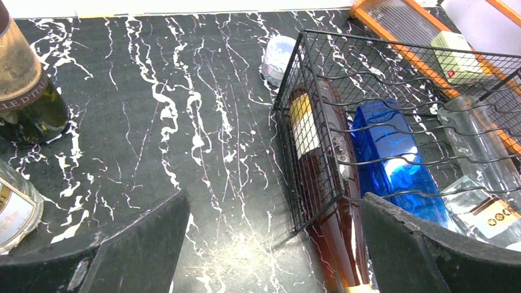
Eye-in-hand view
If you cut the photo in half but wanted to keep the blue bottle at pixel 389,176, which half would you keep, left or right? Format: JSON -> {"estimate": "right"}
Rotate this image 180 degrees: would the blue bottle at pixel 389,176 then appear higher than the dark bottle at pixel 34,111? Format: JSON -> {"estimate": "yes"}
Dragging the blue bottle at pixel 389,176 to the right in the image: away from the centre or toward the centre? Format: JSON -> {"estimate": "away from the centre"}
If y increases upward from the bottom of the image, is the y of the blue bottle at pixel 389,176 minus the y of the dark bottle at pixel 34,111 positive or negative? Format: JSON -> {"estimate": "negative"}
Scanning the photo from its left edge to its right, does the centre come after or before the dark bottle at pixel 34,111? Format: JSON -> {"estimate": "after"}
